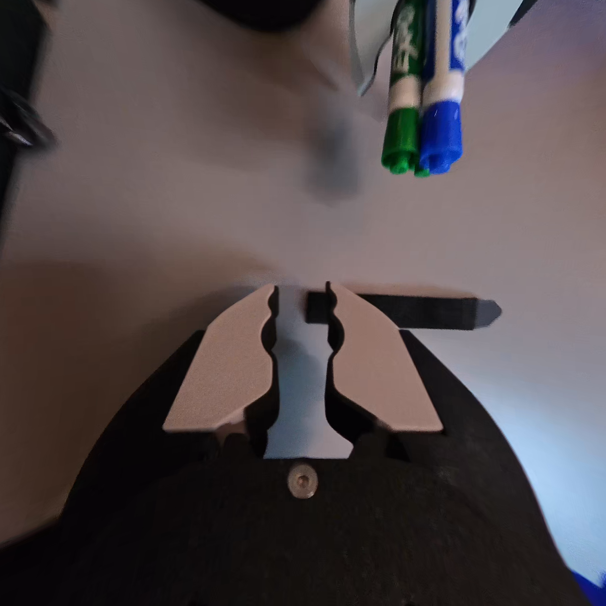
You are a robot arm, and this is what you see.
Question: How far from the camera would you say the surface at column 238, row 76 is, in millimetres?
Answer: Approximately 180 mm.

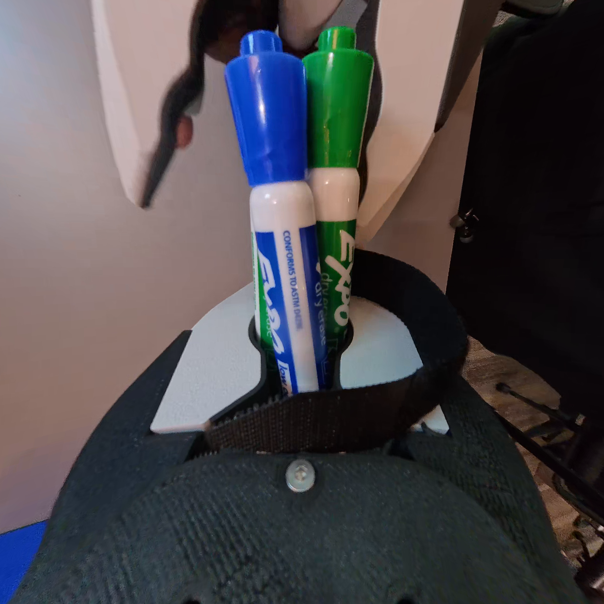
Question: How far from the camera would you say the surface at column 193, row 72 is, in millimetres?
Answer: Approximately 71 mm.

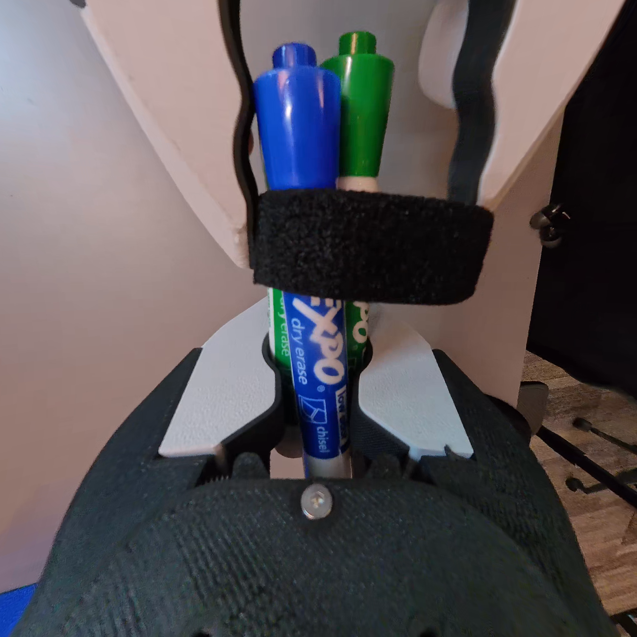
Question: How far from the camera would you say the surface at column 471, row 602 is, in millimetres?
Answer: Approximately 39 mm.

